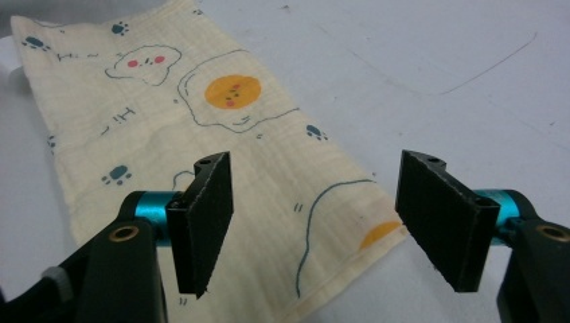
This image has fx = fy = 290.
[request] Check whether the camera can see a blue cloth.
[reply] No
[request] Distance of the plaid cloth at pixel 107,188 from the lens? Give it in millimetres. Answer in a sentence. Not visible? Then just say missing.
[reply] missing
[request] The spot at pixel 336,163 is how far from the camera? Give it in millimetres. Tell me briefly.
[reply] 170 mm or so.
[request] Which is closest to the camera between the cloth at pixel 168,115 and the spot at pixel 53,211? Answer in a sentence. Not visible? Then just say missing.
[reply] I'd say the spot at pixel 53,211.
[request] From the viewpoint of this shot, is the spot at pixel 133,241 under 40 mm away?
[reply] No
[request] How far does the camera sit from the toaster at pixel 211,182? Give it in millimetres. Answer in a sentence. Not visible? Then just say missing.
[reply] missing
